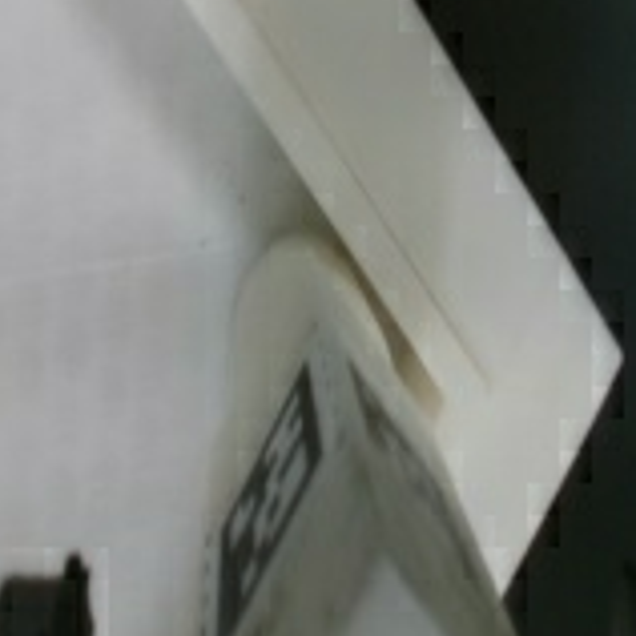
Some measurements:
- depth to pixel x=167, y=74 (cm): 14
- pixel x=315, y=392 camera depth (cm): 9
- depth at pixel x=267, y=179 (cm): 14
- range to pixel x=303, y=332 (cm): 10
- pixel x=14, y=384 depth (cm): 14
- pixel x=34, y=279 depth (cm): 14
